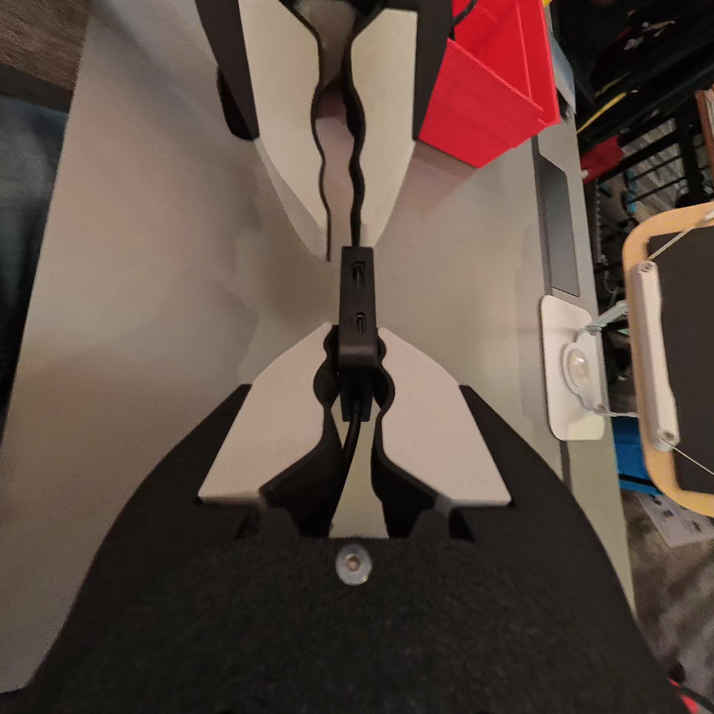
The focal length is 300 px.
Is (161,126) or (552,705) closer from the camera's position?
(552,705)

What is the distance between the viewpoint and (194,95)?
0.811 feet

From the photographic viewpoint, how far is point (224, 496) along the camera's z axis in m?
0.062

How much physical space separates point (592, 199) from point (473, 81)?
9.376 feet

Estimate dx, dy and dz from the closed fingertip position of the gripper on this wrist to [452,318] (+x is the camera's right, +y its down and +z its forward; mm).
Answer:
(117, -36, 224)

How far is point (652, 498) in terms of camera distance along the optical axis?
1755 millimetres

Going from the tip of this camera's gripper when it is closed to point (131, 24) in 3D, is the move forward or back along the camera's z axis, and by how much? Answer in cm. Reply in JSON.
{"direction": "forward", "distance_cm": 8.8}

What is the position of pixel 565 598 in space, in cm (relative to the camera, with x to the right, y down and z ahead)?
(3.4, 3.9, 4.9)

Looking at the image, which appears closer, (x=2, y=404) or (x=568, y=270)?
(x=2, y=404)

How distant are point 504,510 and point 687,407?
0.407m

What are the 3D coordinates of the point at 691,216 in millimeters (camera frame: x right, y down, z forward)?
(387, -162, 346)

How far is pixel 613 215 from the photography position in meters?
2.574

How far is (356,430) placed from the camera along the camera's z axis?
0.374 ft

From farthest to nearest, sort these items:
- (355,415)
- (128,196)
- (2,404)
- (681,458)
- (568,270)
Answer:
1. (568,270)
2. (681,458)
3. (2,404)
4. (128,196)
5. (355,415)

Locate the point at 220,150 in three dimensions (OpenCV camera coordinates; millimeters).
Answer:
(-115, -173, 252)

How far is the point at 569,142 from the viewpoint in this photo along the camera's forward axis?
2.018 feet

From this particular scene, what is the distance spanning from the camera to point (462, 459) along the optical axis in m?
0.071

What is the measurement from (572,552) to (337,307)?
254 millimetres

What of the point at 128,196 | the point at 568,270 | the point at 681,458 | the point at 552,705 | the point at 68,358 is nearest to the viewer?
the point at 552,705

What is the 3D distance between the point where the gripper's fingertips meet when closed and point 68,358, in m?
0.183

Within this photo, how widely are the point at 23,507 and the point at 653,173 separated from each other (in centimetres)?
505.2

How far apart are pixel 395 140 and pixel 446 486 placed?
0.137 m

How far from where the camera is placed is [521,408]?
0.411m

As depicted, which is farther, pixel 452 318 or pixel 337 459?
pixel 452 318

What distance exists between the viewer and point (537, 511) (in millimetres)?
61

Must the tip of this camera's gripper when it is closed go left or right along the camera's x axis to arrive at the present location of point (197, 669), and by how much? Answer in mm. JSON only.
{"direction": "left", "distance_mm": 20}

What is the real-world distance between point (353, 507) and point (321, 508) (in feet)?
0.147
